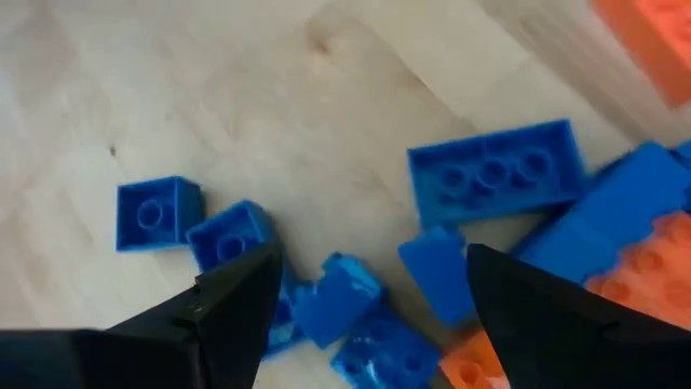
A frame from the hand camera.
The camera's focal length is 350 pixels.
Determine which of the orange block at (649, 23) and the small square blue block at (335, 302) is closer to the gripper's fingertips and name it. small square blue block
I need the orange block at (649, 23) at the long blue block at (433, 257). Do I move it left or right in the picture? left
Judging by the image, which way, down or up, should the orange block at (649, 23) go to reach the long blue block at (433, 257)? down
